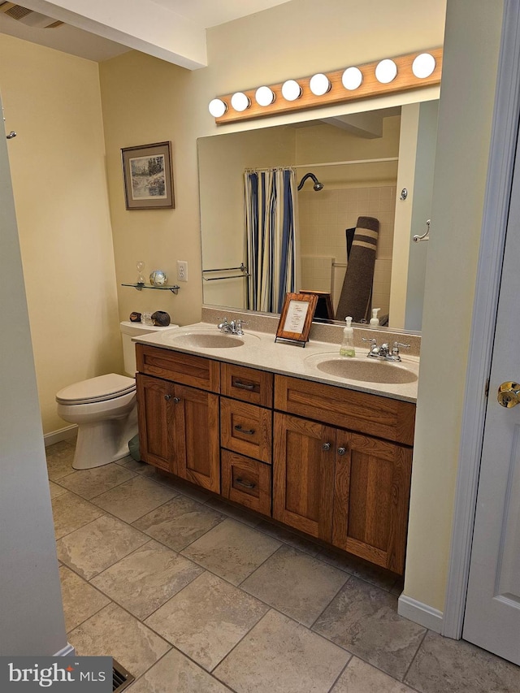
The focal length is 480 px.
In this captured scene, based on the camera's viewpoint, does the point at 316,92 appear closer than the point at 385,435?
No

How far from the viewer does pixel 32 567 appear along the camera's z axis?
1.41 meters

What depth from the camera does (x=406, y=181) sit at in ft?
6.85

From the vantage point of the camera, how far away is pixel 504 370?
1.43 m

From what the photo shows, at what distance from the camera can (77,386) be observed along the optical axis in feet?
9.45

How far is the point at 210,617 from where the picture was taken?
1769mm

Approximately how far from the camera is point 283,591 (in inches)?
74.8

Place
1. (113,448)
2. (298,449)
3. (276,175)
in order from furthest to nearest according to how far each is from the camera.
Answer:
(113,448) > (276,175) > (298,449)

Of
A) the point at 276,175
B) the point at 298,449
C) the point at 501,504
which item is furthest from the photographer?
the point at 276,175

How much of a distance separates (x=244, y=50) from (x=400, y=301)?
150 centimetres

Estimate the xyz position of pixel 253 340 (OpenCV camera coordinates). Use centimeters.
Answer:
(-4, -3, 250)

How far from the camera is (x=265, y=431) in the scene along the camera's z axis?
2.11 meters

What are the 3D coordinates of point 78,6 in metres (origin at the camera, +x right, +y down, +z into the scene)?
(-0.75, -1.41, 2.00)

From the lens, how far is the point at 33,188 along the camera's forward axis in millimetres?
2920

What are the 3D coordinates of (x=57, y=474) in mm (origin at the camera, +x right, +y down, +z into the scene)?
(-1186, 751, 2822)

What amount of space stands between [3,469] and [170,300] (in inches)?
74.1

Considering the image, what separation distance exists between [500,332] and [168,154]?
2.21 meters

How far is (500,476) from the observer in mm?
1491

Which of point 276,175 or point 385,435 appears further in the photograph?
point 276,175

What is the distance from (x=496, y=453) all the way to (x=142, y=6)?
2.43 m

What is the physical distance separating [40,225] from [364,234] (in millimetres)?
1999

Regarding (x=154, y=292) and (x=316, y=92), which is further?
(x=154, y=292)

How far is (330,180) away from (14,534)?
193cm
